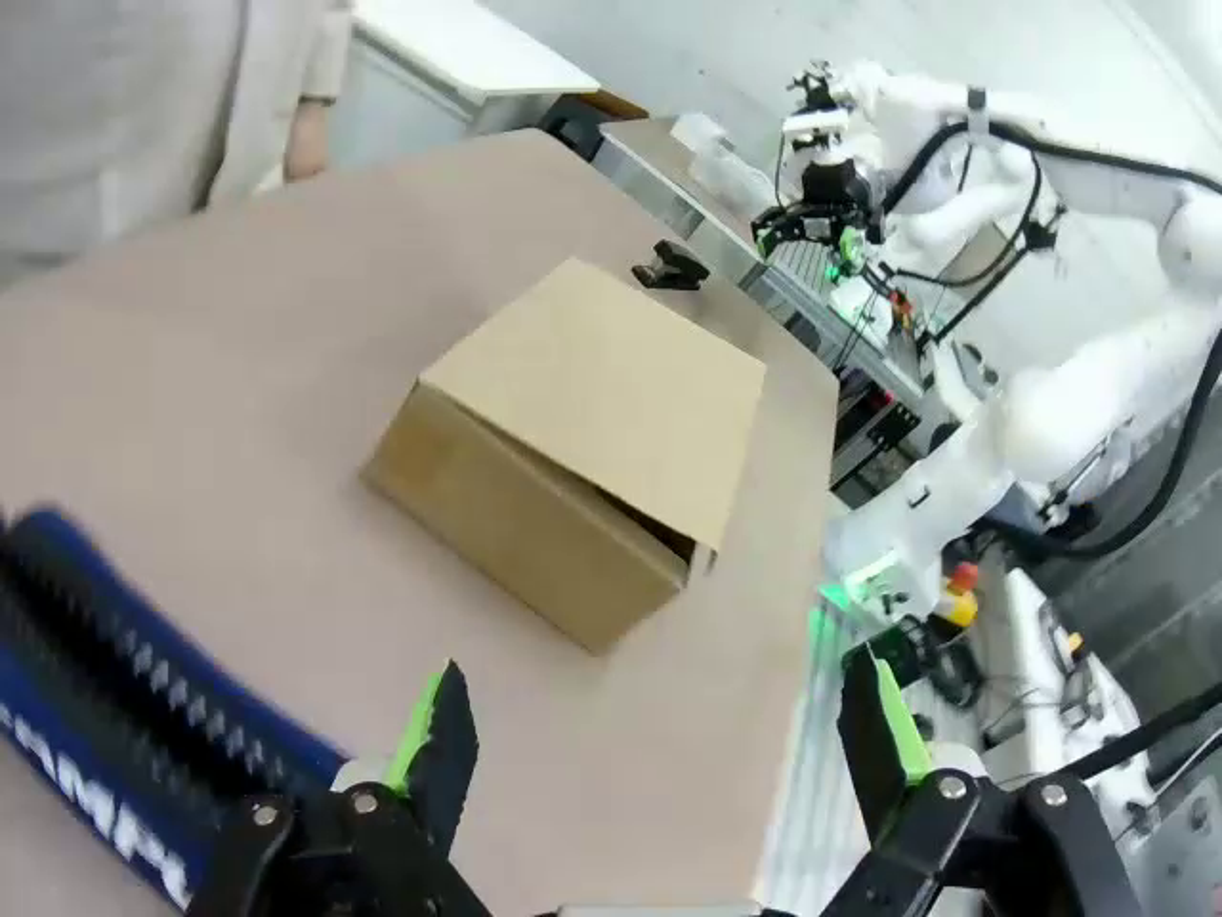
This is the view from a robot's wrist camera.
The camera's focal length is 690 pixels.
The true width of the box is 181 mm.
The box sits 359 mm from the camera.
